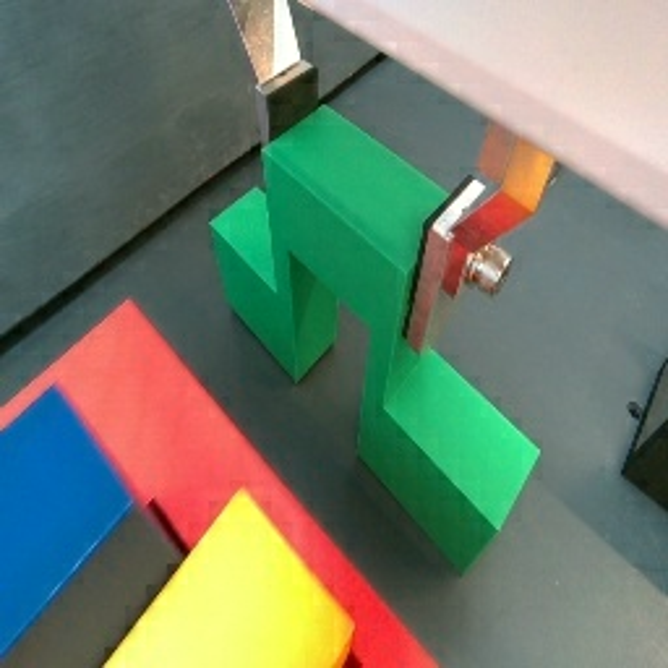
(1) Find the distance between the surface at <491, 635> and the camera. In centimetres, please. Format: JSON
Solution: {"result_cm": 15.9}
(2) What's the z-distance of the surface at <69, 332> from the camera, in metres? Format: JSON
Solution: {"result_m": 0.233}
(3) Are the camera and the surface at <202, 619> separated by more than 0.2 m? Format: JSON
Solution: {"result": false}
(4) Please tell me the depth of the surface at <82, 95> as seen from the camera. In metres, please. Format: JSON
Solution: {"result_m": 0.241}
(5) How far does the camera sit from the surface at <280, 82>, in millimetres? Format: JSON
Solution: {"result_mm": 142}
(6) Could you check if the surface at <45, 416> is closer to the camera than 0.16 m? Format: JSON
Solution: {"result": true}
